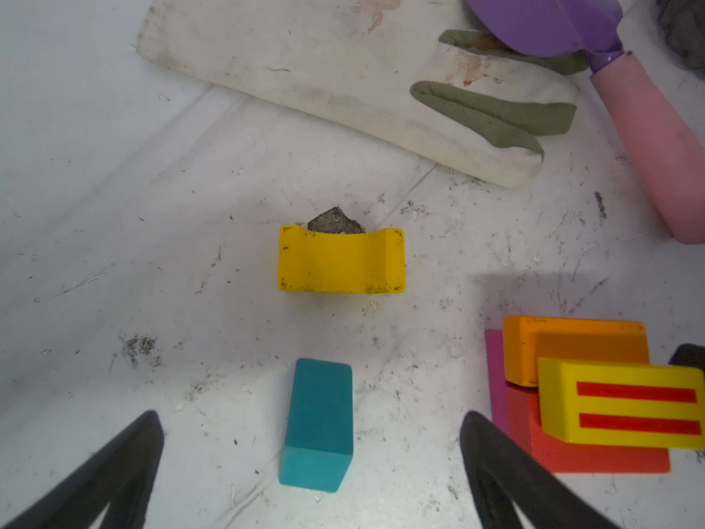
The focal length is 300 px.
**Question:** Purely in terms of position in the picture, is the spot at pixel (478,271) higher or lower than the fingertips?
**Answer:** Higher.

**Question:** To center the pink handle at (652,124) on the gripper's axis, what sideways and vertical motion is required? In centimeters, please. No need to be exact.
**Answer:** 17 centimeters right, then 8 centimeters up.

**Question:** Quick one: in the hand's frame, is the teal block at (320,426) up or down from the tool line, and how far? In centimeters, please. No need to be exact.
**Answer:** 3 centimeters down.

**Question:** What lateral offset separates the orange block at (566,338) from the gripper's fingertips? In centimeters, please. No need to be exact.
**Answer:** 11 centimeters right.

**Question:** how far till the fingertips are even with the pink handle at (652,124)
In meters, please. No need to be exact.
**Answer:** 0.10 meters.

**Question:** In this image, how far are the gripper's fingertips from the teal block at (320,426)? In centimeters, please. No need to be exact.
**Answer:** 4 centimeters.

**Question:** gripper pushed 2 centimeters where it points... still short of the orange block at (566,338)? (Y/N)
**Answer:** Y.

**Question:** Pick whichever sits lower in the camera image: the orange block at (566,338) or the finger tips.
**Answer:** The finger tips.

